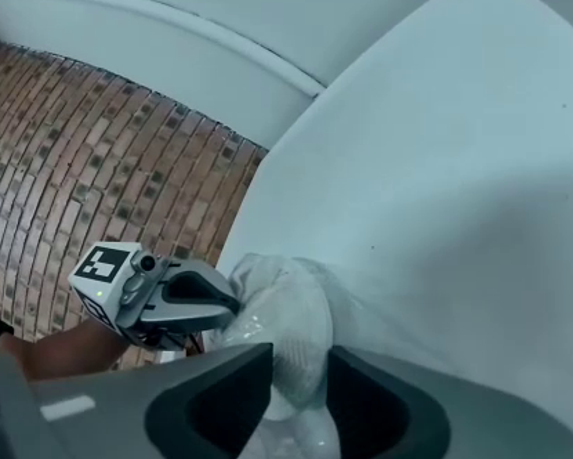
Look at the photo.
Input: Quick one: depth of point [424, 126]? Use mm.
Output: 114
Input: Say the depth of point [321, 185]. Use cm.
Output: 21.7
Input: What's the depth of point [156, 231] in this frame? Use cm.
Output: 69.2
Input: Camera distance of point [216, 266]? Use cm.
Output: 71.2
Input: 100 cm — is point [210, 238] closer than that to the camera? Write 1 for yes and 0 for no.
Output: 1
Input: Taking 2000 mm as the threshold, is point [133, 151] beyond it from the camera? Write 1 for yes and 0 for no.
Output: 0
